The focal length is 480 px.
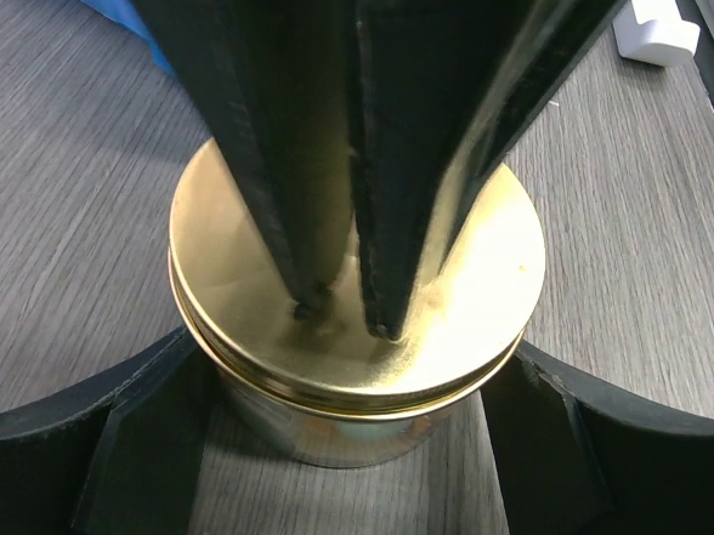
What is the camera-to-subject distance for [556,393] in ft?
0.28

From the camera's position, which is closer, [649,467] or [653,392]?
[649,467]

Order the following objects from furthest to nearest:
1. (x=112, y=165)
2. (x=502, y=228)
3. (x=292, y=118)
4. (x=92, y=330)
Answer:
(x=112, y=165)
(x=92, y=330)
(x=502, y=228)
(x=292, y=118)

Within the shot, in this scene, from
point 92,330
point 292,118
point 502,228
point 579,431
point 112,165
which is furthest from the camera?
point 112,165

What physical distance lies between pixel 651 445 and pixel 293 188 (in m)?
0.05

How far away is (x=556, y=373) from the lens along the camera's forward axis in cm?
9.7

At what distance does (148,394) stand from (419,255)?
0.06 metres

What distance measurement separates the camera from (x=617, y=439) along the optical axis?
6.4 centimetres

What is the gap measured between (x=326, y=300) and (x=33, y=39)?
0.23 m

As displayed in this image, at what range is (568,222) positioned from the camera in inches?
7.99

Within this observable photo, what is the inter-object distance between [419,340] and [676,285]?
15.7 centimetres

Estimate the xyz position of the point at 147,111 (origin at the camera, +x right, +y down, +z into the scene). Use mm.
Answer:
(-92, -68, 209)

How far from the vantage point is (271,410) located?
10.3 centimetres

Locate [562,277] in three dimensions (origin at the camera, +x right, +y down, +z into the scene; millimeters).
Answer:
(81, 4, 186)

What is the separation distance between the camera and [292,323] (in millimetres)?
88

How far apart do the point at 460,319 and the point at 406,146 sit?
0.174 feet

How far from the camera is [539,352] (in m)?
0.11

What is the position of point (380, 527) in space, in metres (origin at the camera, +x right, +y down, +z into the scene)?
(0.007, 0.072, 0.130)

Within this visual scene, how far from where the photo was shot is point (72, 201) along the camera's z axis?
17.7 centimetres

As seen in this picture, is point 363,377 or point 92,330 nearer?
point 363,377

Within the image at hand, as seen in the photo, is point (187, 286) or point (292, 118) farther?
point (187, 286)

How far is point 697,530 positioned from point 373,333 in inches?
2.06

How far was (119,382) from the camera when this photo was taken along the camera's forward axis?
0.302 feet
